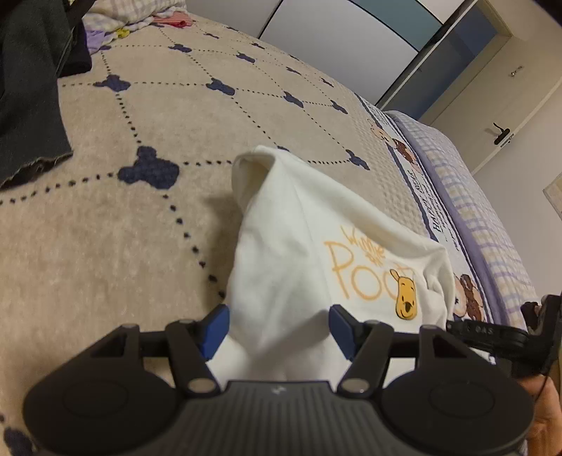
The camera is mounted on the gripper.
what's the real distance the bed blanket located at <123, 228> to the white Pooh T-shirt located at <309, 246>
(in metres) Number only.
0.145

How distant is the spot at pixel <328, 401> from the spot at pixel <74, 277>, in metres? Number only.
0.180

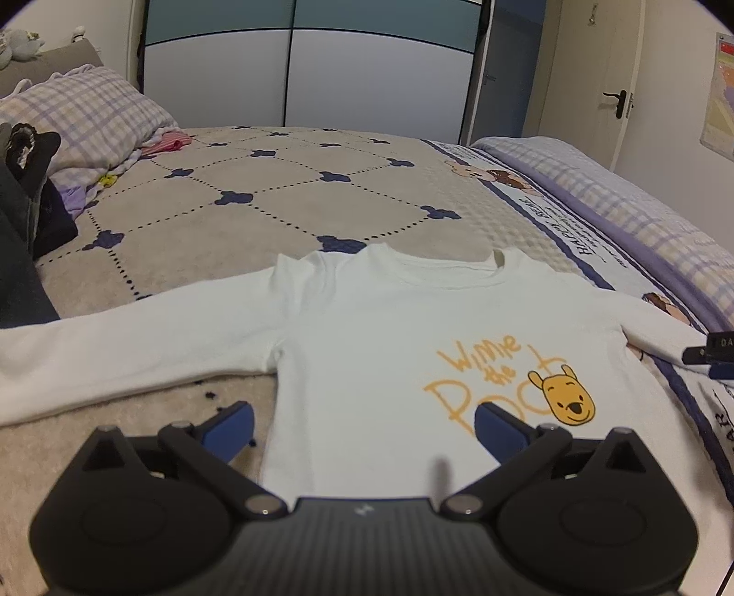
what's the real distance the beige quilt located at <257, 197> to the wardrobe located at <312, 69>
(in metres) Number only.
1.234

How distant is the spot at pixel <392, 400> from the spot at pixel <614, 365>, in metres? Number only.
0.215

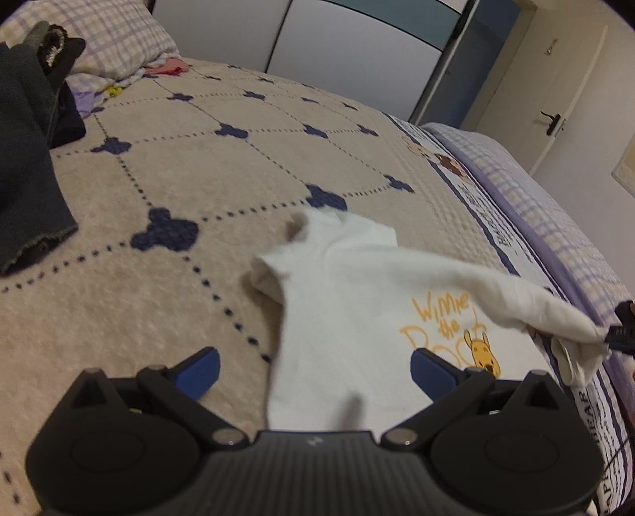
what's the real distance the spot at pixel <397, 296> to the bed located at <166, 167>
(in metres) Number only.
0.299

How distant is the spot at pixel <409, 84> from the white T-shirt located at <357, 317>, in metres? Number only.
1.690

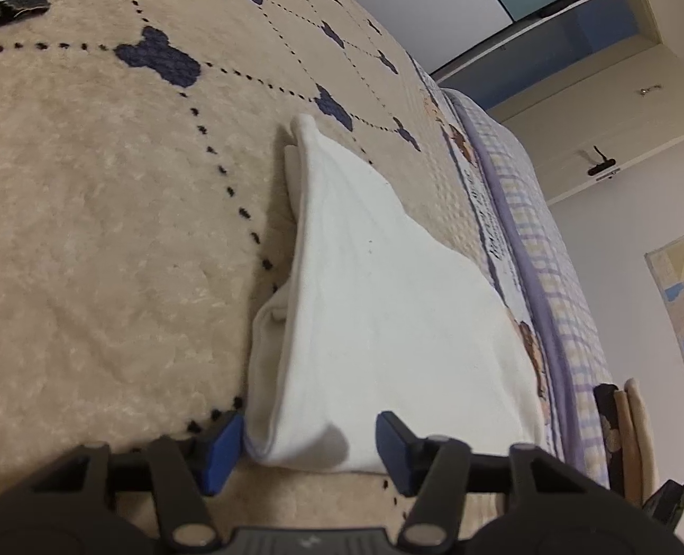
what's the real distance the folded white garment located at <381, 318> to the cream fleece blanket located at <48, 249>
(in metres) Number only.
0.179

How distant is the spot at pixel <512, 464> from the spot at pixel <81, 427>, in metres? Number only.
0.126

